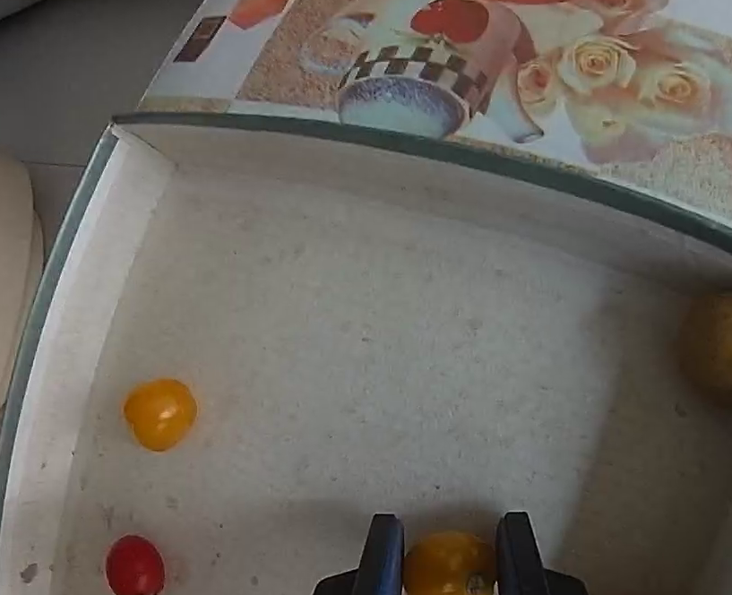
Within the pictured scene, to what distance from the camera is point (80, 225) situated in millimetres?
166

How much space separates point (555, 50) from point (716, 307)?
9.5 centimetres

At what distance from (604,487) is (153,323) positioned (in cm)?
14.7

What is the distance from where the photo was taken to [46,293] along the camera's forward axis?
0.162m

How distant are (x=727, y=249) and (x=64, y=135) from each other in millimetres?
1498

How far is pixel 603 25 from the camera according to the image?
5.72 inches

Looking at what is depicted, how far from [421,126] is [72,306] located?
0.127 meters

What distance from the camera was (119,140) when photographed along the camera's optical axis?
16.9 centimetres

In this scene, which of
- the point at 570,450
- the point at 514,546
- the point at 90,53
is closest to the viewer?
the point at 514,546

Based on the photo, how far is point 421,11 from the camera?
6.78 inches

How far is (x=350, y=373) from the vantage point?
0.470 feet

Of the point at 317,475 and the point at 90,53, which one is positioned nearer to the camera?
the point at 317,475

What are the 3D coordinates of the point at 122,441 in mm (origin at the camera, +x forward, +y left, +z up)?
(171, 85, -45)

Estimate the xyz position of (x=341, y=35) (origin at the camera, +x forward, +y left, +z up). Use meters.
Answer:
(0.183, 0.011, 0.094)

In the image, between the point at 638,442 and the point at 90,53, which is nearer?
the point at 638,442

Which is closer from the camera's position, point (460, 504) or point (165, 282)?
point (460, 504)

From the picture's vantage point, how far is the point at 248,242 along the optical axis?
169 millimetres

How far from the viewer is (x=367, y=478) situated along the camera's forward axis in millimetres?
134

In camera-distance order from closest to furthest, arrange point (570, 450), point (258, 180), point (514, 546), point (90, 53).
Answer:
1. point (514, 546)
2. point (570, 450)
3. point (258, 180)
4. point (90, 53)

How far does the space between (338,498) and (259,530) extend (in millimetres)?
27

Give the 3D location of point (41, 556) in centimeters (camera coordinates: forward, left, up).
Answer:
(17.2, 13.2, -9.2)

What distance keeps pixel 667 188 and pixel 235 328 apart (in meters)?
0.127

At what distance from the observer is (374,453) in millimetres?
135
